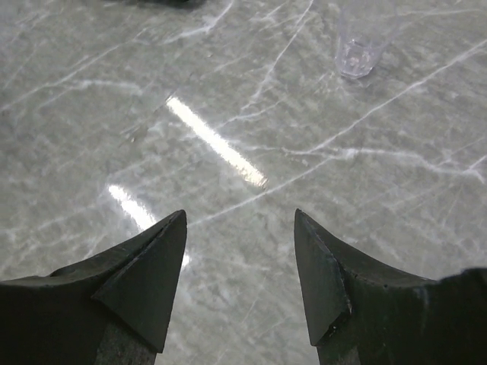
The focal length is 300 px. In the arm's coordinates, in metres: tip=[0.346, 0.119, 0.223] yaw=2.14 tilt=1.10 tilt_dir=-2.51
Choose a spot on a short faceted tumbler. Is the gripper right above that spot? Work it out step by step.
Short faceted tumbler: pixel (367, 22)
Spot straight below the gripper: (269, 234)
Gap right in the picture: about 0.134 m
Gap up in the picture: about 0.275 m
Picture right, in the arm's axes = (cos(yaw), sin(yaw)) = (cos(2.14), sin(2.14)) = (-0.539, 0.842)
Picture up, in the arm's axes = (-sin(yaw), cos(yaw)) = (-0.842, -0.539)
Move = gap right * picture right + gap up * picture up = 0.134 * (-0.539, 0.842) + 0.275 * (-0.842, -0.539) = (-0.304, -0.035) m
New position = tip + move = (0.346, 0.119) + (-0.304, -0.035) = (0.042, 0.084) m
Distance to move = sqrt((-0.304)^2 + (-0.035)^2) = 0.306 m
Lined up (within 0.02 m)? 0.306 >= 0.02, so no
